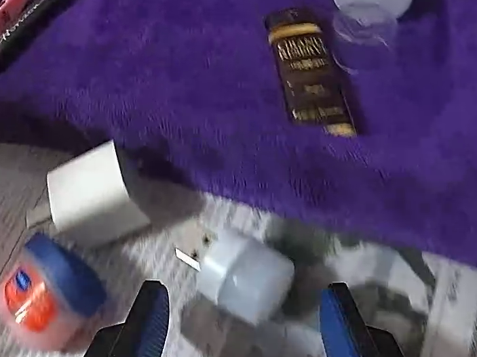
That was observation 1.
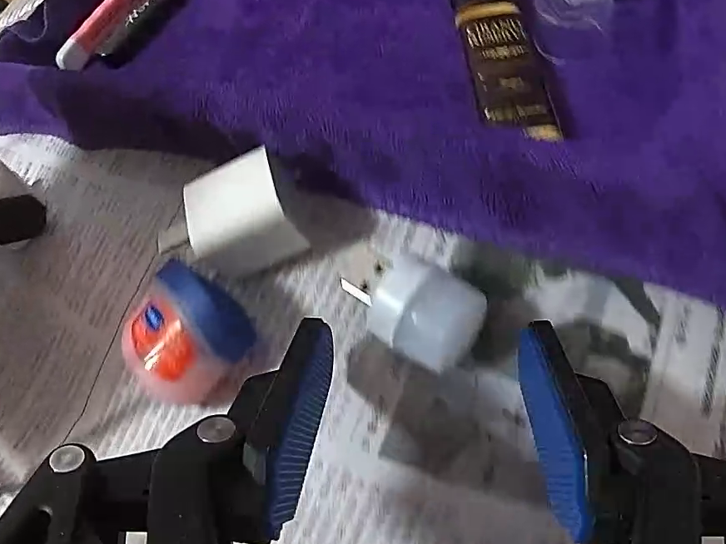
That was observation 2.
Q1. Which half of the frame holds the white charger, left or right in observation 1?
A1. left

